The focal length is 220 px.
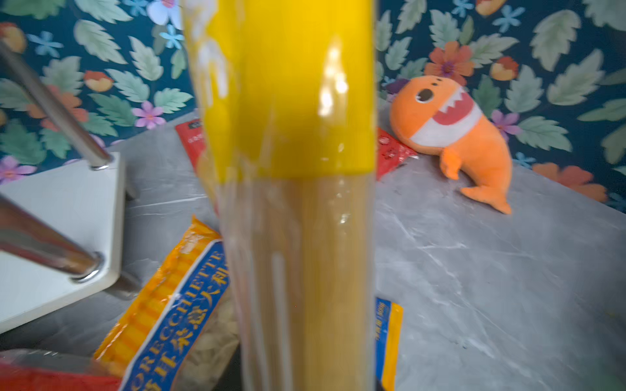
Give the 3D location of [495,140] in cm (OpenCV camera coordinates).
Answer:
(27.8, -7.6, 31.1)

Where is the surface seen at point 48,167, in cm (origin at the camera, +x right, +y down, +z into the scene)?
(-48.7, -5.6, 42.3)

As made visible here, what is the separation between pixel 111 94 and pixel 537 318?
71.8cm

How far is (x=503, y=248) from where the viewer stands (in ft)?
0.903

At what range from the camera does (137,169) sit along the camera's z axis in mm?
392

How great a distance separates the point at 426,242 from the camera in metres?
0.284

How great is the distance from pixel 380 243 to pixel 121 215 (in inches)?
12.77

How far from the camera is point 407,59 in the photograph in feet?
1.592

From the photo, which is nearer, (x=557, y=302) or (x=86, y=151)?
(x=557, y=302)

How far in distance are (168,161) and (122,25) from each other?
9.27 inches

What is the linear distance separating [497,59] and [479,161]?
0.200m

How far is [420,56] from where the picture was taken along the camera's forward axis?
46.2 centimetres

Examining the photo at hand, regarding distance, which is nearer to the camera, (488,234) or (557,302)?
(557,302)

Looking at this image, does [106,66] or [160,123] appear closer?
[106,66]

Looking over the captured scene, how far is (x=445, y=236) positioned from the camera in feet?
0.946

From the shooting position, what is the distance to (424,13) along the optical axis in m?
0.421

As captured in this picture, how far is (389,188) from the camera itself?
341 mm

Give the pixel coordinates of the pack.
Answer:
(297, 135)
